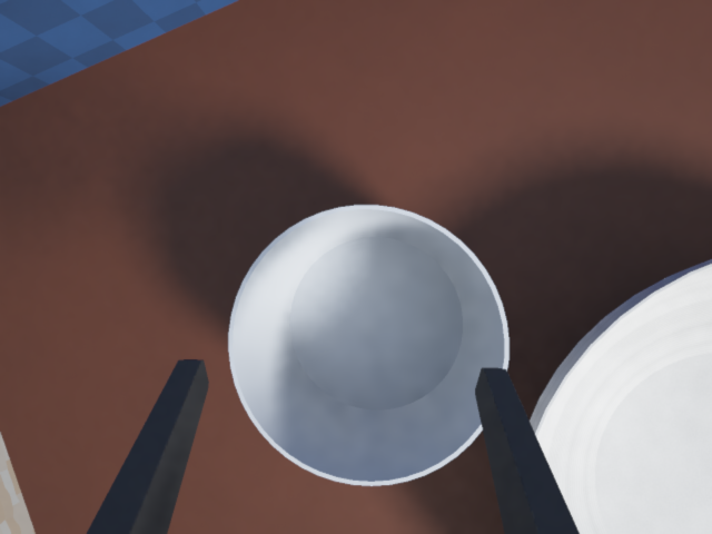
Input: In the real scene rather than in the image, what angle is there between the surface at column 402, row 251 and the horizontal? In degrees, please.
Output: 0°.
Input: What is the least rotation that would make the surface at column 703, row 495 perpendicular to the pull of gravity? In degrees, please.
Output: 0°.
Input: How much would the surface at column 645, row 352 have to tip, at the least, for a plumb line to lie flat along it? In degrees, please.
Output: 63°.
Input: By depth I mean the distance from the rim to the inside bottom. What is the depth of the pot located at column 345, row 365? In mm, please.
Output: 70 mm.
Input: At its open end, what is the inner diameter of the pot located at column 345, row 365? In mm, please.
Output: 115 mm.
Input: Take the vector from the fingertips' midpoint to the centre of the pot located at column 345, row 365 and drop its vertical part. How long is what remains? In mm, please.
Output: 2 mm.
